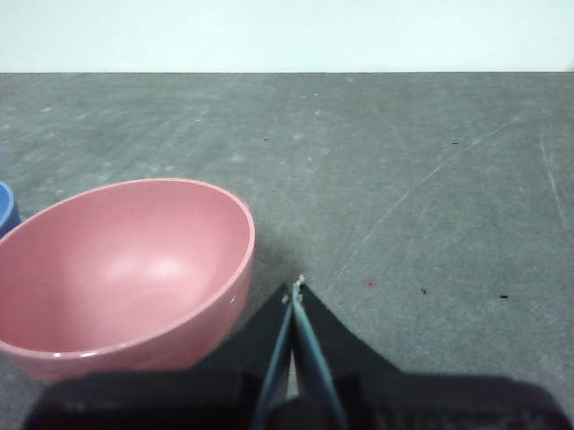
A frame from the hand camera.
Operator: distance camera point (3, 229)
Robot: about 25.6 cm
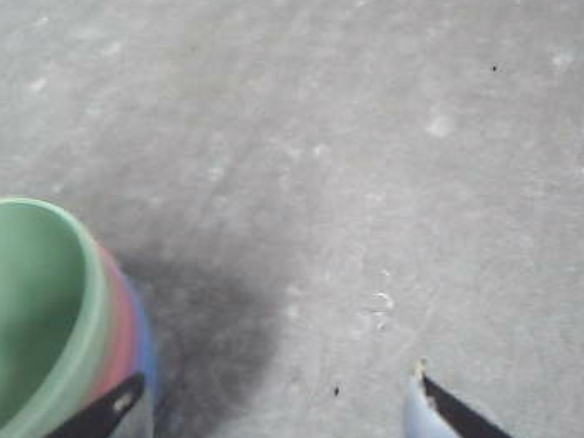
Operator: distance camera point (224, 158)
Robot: about 48.9 cm
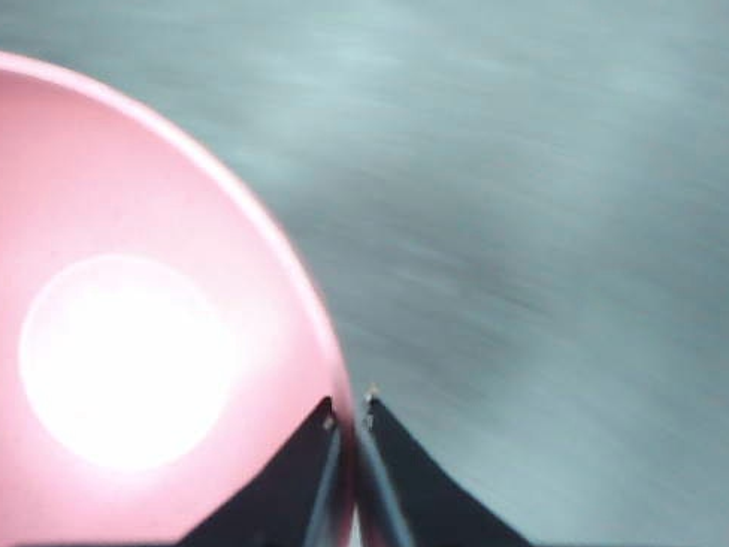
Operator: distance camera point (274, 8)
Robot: about 35.4 cm
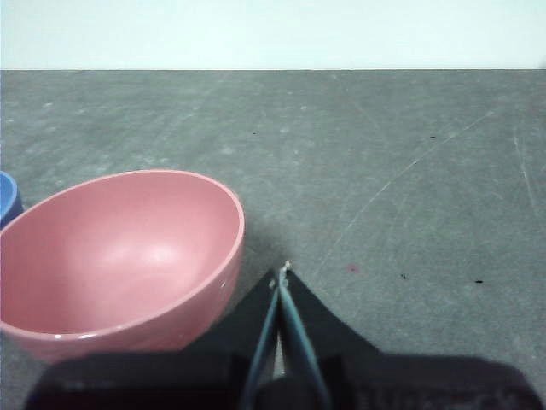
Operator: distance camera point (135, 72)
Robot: about 75.4 cm
